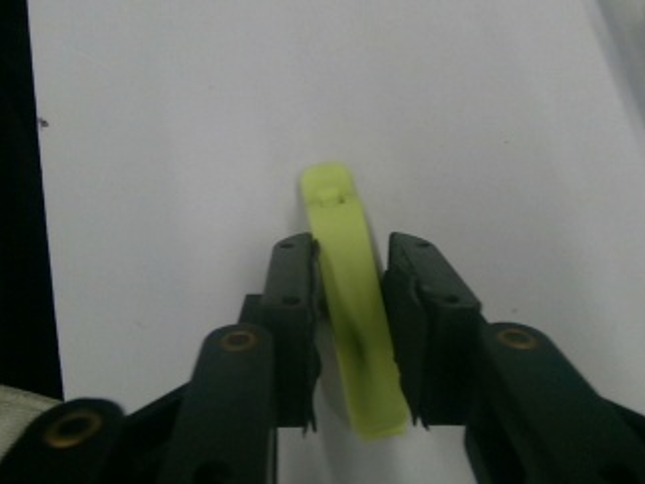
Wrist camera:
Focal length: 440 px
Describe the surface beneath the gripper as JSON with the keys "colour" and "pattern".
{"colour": "white", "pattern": "plain"}
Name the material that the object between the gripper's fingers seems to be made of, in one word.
Plastic
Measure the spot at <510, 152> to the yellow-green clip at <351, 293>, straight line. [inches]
2.5 inches
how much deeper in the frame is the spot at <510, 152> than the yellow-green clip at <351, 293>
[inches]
1.1 inches
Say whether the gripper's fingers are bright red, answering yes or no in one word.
No
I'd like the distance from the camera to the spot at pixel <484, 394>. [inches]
2.6 inches
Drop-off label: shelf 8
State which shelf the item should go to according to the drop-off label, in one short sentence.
The item should go to shelf 8.
